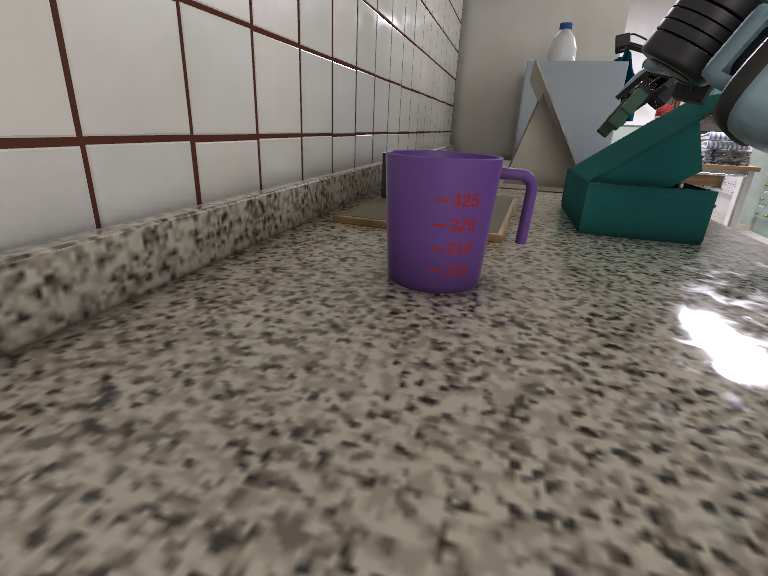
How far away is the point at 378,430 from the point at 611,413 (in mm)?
115

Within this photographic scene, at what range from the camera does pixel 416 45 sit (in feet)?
3.563

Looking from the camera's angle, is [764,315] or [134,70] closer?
[134,70]

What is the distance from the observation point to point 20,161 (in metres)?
0.242

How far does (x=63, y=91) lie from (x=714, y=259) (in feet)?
2.020

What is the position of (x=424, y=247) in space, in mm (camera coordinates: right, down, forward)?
(31, -31, 331)

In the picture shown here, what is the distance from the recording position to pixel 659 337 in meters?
0.289

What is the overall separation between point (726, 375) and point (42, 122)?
16.67 inches

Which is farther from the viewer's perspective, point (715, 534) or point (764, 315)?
point (764, 315)

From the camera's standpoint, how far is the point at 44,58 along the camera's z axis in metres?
0.247

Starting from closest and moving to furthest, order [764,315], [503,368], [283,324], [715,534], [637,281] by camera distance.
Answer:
[715,534]
[503,368]
[283,324]
[764,315]
[637,281]

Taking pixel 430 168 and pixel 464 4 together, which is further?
pixel 464 4

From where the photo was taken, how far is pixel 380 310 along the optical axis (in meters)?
0.310

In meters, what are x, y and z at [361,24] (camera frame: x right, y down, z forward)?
(-0.037, -0.435, 0.707)

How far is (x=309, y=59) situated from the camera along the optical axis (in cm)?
55.2

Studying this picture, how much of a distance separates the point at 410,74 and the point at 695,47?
2.607 ft

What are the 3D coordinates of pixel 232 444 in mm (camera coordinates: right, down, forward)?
(-63, 65, 177)

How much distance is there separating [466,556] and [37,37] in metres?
0.334

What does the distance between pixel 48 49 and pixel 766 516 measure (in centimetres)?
41.0

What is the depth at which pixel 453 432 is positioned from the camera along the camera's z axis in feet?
0.623

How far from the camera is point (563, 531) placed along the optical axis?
145 millimetres

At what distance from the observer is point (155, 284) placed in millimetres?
325

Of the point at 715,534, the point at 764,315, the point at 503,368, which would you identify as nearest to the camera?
the point at 715,534
